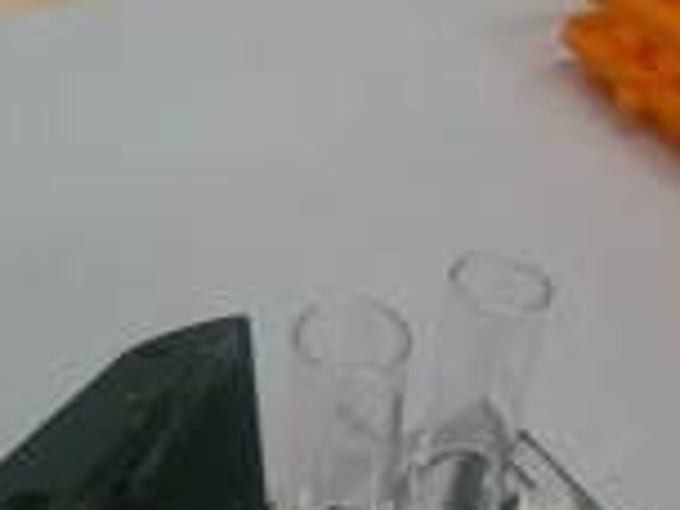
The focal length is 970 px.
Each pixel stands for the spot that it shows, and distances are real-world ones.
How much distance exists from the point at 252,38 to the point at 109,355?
183mm

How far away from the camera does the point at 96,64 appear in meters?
0.385

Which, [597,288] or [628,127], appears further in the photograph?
[628,127]

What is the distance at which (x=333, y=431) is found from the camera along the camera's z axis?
0.424ft

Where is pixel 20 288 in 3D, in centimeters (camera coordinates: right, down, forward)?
(-8.6, 1.0, 29.1)

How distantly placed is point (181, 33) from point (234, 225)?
12.0cm

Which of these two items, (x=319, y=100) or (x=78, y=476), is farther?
(x=319, y=100)

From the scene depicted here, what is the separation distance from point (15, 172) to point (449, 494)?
0.221 meters

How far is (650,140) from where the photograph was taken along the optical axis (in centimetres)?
39.2

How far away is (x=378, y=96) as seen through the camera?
1.292 ft

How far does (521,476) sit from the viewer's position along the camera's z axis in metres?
0.161

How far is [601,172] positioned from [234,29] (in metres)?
0.160

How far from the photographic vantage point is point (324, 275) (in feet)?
1.013

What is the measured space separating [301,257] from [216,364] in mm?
222

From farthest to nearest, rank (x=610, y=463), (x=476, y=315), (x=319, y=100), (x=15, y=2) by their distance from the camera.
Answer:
(x=15, y=2), (x=319, y=100), (x=610, y=463), (x=476, y=315)

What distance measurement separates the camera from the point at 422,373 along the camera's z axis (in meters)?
0.278

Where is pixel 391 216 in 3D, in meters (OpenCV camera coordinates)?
(0.018, -0.013, 0.335)

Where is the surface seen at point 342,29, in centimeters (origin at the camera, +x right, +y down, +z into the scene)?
(0.3, -9.5, 43.0)

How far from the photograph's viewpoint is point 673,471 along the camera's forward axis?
0.258m

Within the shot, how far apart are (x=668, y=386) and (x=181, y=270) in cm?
15.1

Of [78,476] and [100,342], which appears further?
[100,342]

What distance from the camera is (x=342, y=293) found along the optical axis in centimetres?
30.3

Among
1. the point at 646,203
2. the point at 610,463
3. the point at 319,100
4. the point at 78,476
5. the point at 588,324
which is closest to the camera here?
the point at 78,476
